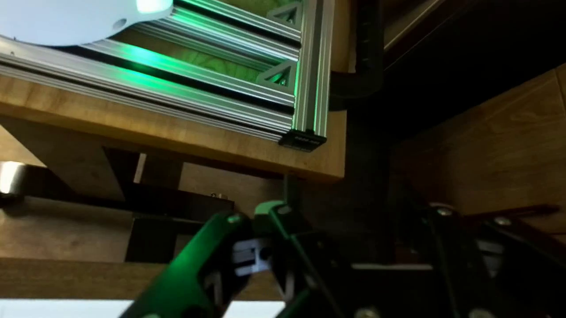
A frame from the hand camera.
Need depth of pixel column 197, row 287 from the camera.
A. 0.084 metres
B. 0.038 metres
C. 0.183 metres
A
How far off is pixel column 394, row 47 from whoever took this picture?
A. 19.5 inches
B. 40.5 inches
B
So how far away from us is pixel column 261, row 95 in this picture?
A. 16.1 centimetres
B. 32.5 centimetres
B
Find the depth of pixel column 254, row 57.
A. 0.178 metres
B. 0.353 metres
B
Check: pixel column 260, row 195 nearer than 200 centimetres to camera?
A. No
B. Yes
B
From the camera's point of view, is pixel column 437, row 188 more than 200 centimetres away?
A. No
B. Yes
A
